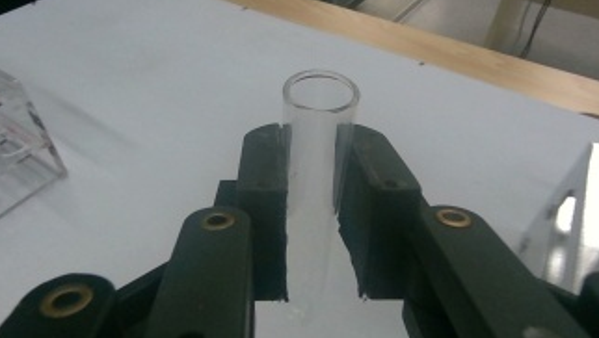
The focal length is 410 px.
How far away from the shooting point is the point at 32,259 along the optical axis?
0.215m

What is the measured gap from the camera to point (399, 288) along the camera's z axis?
8.5cm

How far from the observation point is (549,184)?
0.890 feet

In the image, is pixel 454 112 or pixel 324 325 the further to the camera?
pixel 454 112

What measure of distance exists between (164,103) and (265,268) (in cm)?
26.5

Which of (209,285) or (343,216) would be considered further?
(343,216)

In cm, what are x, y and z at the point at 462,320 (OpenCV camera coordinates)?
(2.3, 2.1, 5.8)

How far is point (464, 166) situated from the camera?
11.02 inches

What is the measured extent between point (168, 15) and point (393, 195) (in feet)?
1.338

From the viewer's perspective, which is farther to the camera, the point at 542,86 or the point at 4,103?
the point at 542,86

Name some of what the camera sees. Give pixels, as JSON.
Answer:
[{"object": "empty clear glass tube", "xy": [317, 127]}]

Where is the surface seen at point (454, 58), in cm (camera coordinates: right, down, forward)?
(15.7, -11.3, 41.6)

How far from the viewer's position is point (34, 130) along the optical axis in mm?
227

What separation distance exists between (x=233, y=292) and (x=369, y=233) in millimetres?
33

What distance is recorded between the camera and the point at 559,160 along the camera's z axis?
0.942 ft

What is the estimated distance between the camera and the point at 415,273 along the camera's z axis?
7.9cm

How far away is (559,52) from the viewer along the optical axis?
1.756 meters

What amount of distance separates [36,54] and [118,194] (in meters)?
0.205
